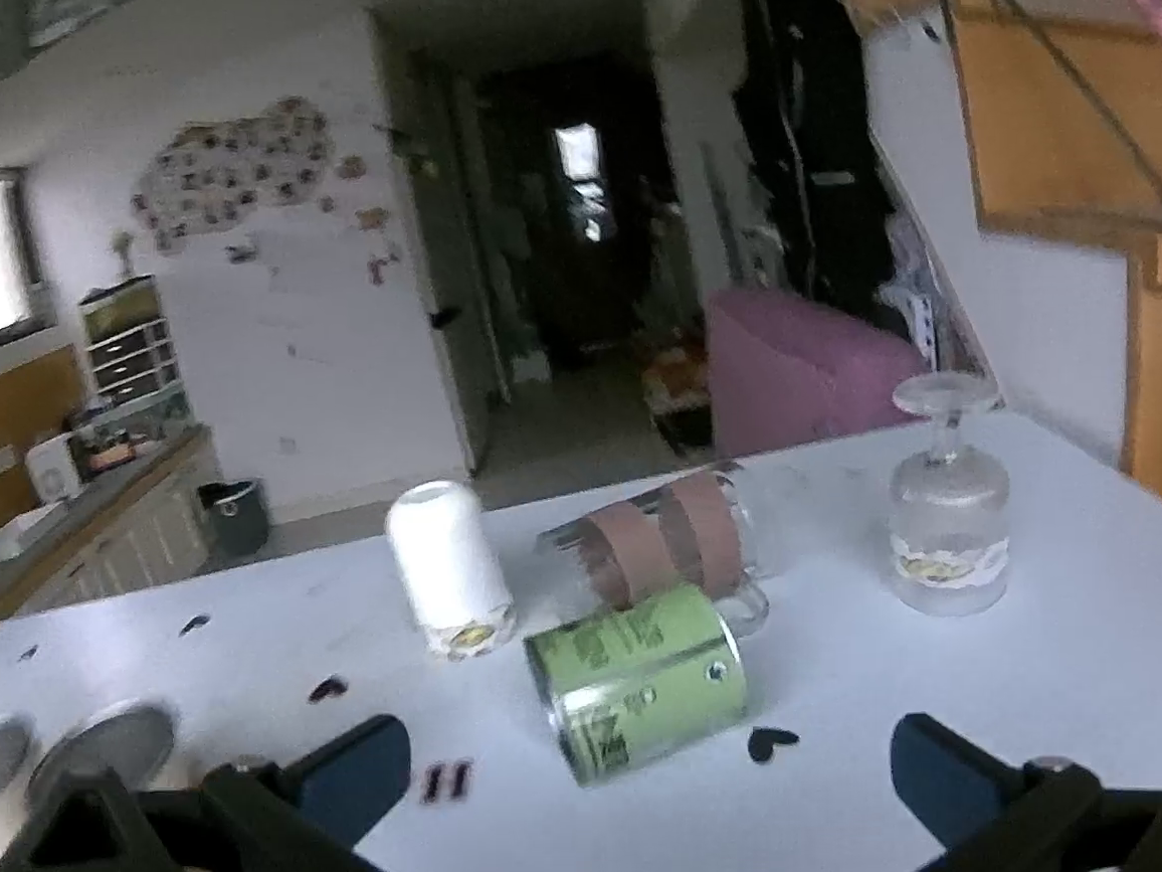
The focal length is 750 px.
1. Which word wrongly describes where the white bottle at 449,568 is relative to the green cup, left or right?
right
2. If my eyes are on the green cup and I'm where the camera is, should I glance left or right to spot the white bottle at 449,568?
left
